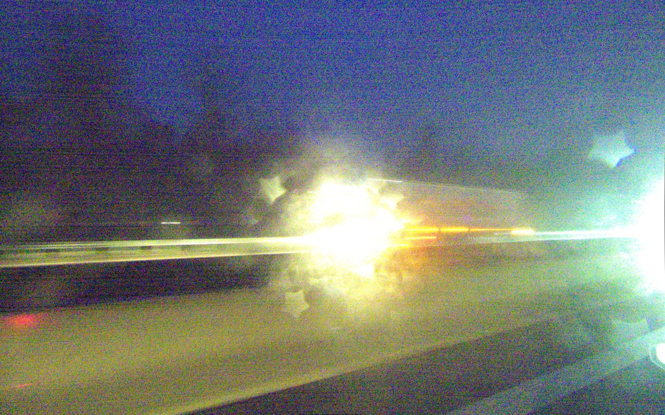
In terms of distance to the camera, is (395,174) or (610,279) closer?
(610,279)

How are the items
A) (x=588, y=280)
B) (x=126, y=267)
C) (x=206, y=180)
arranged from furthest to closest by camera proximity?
(x=206, y=180) > (x=588, y=280) > (x=126, y=267)

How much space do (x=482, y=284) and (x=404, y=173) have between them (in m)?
16.9

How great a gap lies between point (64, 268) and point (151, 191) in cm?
3800

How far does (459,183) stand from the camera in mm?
23300

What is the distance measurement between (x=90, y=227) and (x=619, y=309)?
31864 millimetres

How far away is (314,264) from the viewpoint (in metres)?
4.45

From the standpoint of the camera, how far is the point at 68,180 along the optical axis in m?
23.1

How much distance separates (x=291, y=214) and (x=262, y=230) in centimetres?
612

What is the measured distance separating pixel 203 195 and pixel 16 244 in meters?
19.2

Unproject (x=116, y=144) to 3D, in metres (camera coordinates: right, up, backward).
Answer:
(-13.69, 3.97, -21.32)

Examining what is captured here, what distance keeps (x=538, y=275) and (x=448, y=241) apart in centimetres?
164

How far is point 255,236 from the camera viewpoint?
854 inches

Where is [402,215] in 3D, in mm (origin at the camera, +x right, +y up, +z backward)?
(4144, -324, -20861)

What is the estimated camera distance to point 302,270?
4.01m

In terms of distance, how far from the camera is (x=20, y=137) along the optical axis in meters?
21.0

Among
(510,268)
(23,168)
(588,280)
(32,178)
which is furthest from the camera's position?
(32,178)

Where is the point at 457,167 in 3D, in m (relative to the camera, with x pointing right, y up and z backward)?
(20.30, 6.82, -56.61)

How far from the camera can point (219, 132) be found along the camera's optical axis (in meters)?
33.6

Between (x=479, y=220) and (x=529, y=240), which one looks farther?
(x=479, y=220)

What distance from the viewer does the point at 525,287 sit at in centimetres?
506

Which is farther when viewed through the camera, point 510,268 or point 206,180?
point 206,180

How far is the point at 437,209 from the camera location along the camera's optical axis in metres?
22.1
